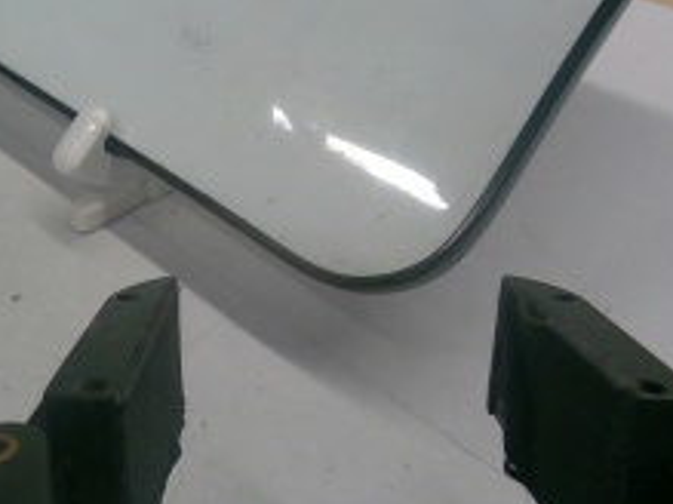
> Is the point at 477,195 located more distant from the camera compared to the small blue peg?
not found
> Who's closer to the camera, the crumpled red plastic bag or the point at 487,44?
not in view
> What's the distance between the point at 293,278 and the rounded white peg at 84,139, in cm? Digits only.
7.4
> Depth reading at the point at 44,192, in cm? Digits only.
22.4
